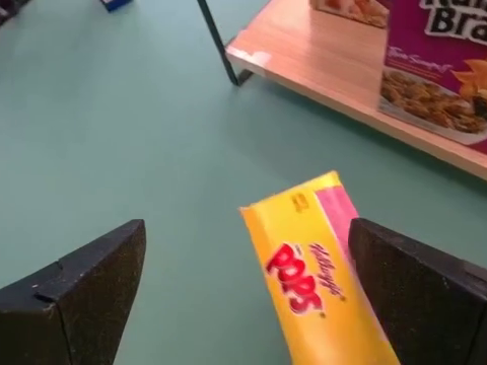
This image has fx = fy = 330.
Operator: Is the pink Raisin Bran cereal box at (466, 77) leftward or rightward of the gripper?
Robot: Right.
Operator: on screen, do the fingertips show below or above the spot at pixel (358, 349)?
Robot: Above.
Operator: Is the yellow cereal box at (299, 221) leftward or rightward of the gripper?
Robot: Right.
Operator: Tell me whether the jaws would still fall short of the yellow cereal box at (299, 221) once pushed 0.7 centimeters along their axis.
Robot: Yes.
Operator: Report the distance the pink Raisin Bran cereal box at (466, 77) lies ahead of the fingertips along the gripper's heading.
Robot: Approximately 7.0 centimeters.
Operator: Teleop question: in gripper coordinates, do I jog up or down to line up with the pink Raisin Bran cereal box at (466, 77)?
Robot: Up.
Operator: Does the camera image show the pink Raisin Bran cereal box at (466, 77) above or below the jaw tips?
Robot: Above.
